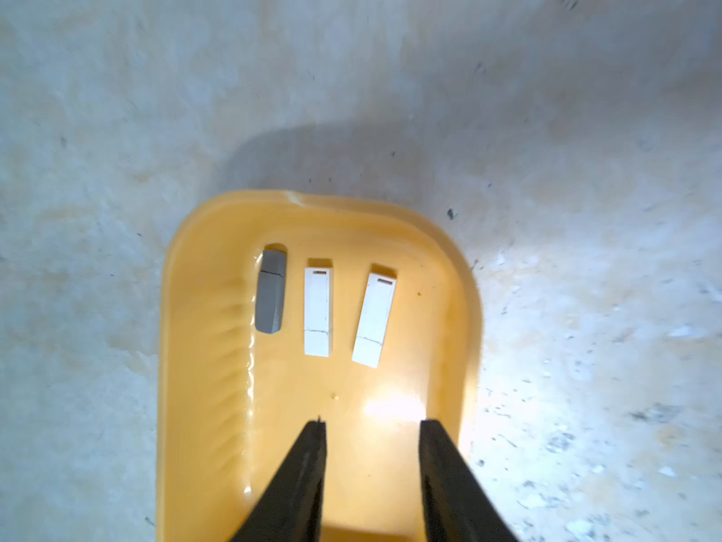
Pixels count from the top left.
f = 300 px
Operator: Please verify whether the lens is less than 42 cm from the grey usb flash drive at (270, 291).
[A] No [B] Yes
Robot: B
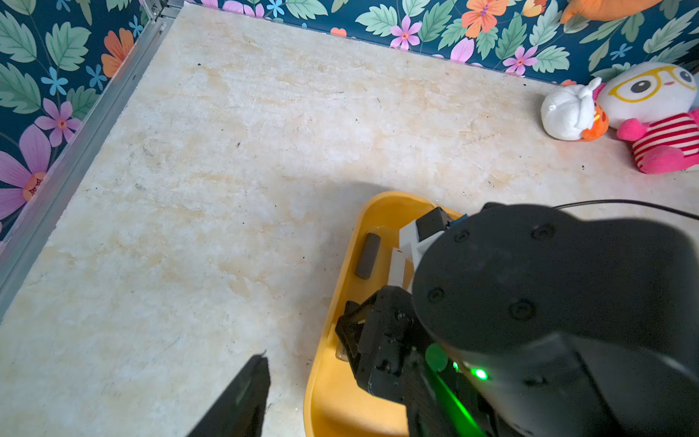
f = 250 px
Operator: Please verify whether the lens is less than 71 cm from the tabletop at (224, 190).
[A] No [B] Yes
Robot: B
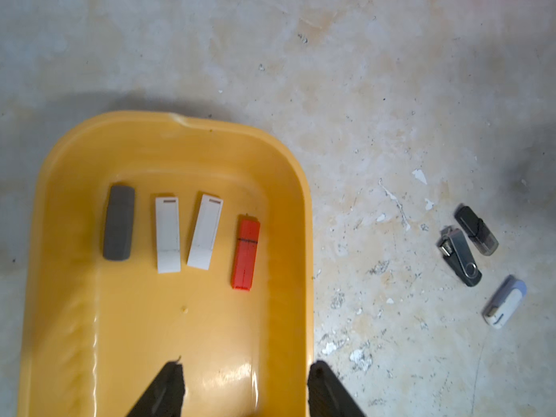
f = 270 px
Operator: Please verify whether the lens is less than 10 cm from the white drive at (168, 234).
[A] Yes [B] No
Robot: B
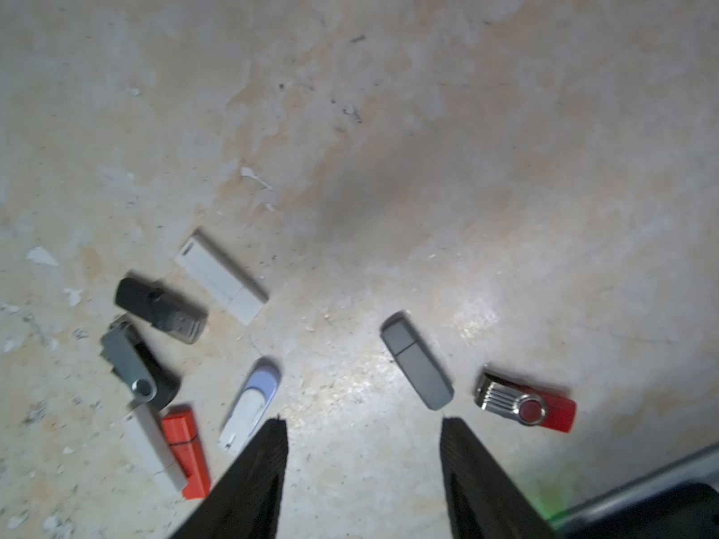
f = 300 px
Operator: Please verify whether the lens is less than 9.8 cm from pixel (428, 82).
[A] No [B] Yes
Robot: A
